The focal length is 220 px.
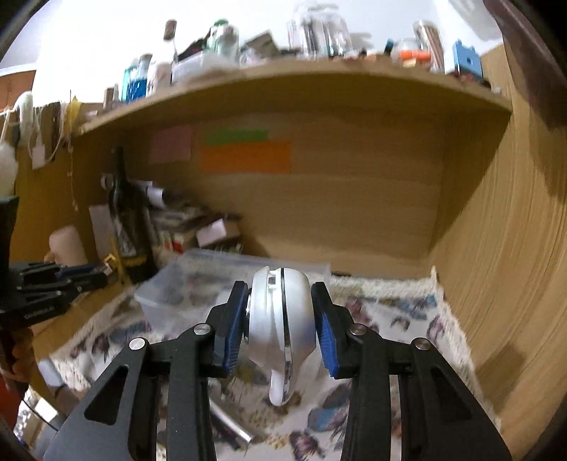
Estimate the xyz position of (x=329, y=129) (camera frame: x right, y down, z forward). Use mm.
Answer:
(96, -197, 368)

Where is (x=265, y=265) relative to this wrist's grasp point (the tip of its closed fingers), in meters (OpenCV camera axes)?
(-0.021, 0.012, 0.232)

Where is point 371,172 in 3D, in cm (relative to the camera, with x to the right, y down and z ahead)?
(17.8, -12.0, 37.6)

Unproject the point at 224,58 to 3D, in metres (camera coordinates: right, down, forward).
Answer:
(-0.057, -0.190, 0.173)

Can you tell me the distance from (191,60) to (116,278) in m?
0.48

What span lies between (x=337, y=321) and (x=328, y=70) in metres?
0.21

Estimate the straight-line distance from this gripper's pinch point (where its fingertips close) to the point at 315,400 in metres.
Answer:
0.17

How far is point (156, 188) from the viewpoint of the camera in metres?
0.38

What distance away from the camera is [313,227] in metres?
0.45

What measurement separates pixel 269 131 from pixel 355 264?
329 mm

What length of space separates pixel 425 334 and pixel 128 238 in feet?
1.82

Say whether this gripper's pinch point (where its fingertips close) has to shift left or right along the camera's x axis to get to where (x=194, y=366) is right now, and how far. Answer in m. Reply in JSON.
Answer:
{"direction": "left", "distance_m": 0.026}

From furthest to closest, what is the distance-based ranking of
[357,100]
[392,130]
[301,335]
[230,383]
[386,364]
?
[392,130], [357,100], [230,383], [301,335], [386,364]

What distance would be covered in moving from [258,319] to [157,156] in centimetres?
55.0

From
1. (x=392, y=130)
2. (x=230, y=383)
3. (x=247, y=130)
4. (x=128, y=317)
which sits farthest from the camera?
(x=247, y=130)

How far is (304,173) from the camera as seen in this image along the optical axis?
41.4 centimetres

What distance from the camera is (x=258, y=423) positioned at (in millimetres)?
166

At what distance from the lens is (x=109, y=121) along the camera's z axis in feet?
0.81

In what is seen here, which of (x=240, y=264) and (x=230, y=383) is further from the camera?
(x=240, y=264)

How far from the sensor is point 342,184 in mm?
402

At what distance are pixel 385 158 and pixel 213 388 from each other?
45.4 cm

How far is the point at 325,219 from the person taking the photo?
0.44m

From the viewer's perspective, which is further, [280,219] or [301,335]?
[280,219]

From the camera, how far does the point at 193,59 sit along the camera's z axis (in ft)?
0.54

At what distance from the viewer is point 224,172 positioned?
457 millimetres

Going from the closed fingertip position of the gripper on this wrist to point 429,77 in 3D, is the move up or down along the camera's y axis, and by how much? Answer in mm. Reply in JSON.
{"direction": "up", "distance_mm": 192}
